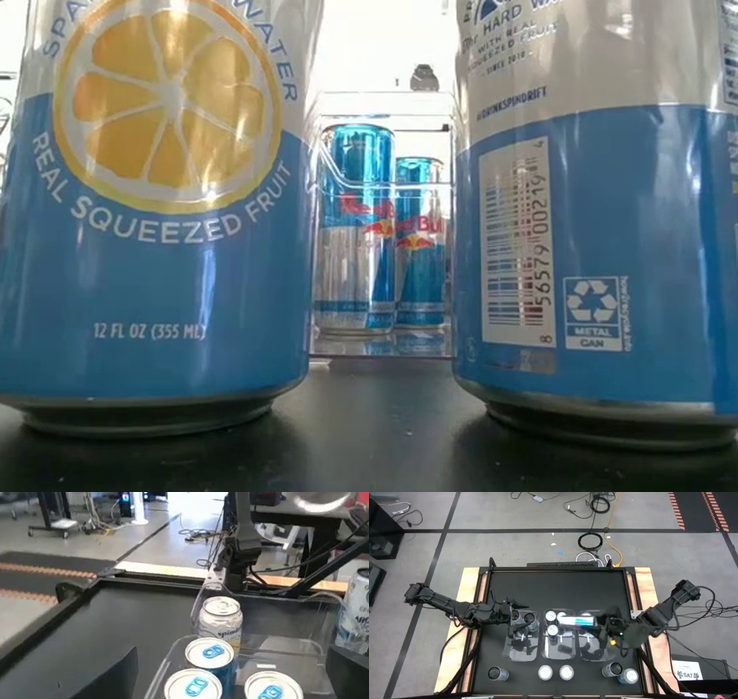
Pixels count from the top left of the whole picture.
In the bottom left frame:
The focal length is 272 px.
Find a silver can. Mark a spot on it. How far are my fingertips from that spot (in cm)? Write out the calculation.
Where the fingertips would meet: at (237, 659), depth ≈ 11.0 cm
Silver can: at (220, 617), depth ≈ 38.9 cm
Forward = object depth − fingertip depth = 38.9 − 11.0 = 27.9 cm
Right of the fingertips ≈ 0.2 cm
Down from the fingertips ≈ -1.1 cm
Straight-line distance = √(forward² + right² + down²) = √(27.9² + 0.2² + (-1.1)²) = 27.9 cm
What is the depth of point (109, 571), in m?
0.80
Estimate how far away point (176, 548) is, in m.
3.88
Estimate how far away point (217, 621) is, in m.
0.39
